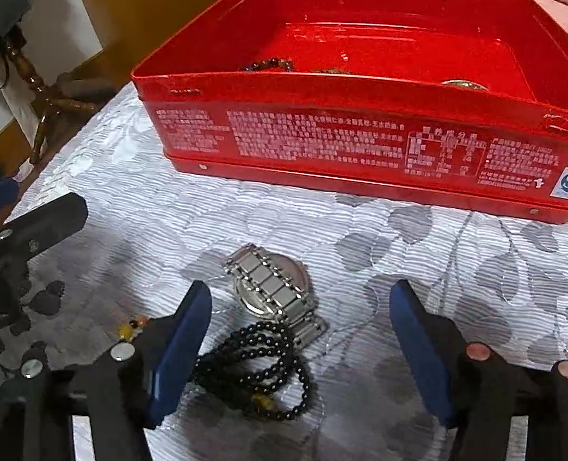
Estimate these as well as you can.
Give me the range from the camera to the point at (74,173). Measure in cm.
22.0 cm

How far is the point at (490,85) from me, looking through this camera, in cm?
20.4 cm

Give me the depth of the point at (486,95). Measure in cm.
9.6 cm

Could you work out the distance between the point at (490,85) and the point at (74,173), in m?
0.330 m

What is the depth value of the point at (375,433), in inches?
4.1 in

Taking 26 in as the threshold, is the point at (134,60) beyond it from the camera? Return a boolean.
True

